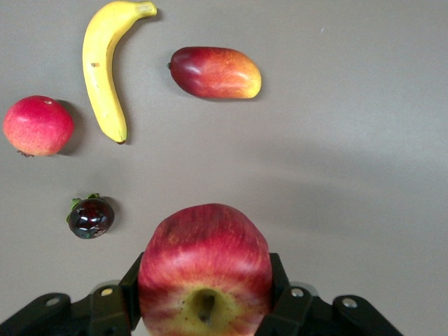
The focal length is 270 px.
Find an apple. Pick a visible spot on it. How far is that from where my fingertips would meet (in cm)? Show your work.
Where the fingertips would meet: pixel (209, 273), depth ≈ 16.4 cm
Apple: pixel (206, 271), depth ≈ 11.3 cm
Ahead = object depth - fingertip depth = 11.3 - 16.4 = -5.1 cm
Right of the fingertips ≈ 0.2 cm
Down from the fingertips ≈ -2.0 cm
Straight-line distance = sqrt(ahead^2 + right^2 + down^2) = sqrt((-5.1)^2 + 0.2^2 + (-2.0)^2) = 5.5 cm
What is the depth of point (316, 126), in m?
0.406
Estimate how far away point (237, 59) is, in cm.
34.0
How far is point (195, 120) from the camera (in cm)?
40.2
